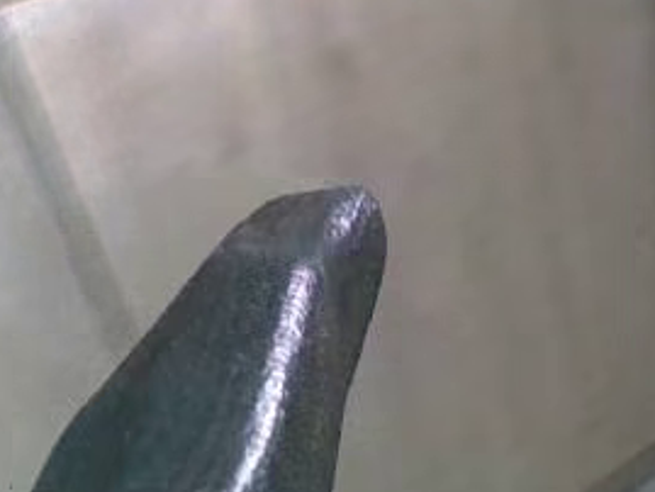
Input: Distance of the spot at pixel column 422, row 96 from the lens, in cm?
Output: 69.3 cm
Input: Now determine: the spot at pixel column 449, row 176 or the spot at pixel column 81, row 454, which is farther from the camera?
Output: The spot at pixel column 449, row 176
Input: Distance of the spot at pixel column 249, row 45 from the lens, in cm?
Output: 62.0 cm
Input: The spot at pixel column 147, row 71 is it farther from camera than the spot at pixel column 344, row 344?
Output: Yes
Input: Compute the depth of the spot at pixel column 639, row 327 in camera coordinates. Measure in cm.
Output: 93.4 cm
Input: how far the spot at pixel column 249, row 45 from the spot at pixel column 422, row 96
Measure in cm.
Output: 13.7 cm
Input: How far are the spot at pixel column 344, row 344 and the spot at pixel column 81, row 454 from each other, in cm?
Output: 2.6 cm
